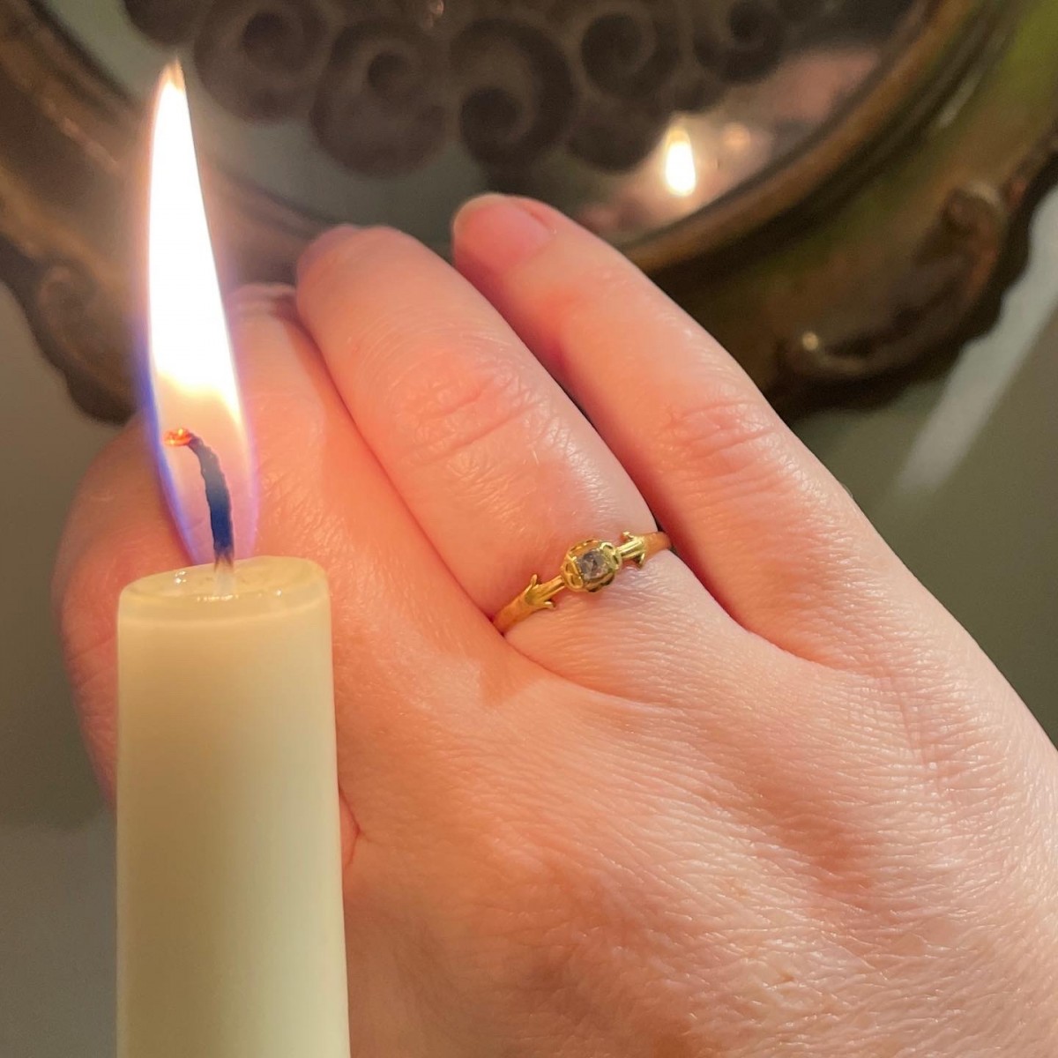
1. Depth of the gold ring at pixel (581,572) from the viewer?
It's about 6.1 inches away.
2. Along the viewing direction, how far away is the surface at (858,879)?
Roughly 5.9 inches.
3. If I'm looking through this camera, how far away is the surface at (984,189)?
I'd estimate 8.2 inches.
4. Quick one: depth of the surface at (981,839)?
About 6.2 inches from the camera.
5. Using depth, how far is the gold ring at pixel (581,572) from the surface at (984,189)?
About 3.8 inches apart.
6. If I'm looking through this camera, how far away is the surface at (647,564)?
It's roughly 6.4 inches from the lens.
